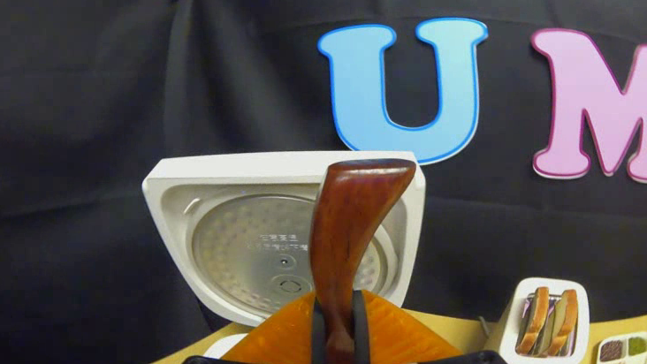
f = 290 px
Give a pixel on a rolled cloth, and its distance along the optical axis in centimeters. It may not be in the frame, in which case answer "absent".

absent

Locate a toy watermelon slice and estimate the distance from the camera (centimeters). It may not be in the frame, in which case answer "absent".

absent

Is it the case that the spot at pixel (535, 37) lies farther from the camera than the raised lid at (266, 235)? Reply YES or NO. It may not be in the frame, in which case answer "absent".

YES

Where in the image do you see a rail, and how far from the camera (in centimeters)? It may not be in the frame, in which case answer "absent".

absent

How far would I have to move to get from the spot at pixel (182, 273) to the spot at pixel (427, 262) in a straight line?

The distance of the spot at pixel (182, 273) from the spot at pixel (427, 262) is about 48.6 cm.

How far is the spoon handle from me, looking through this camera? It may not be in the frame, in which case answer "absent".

Measured from the camera, the spoon handle is 9.1 cm away.

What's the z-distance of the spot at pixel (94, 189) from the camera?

From the viewpoint of this photo, the spot at pixel (94, 189) is 71.0 cm away.

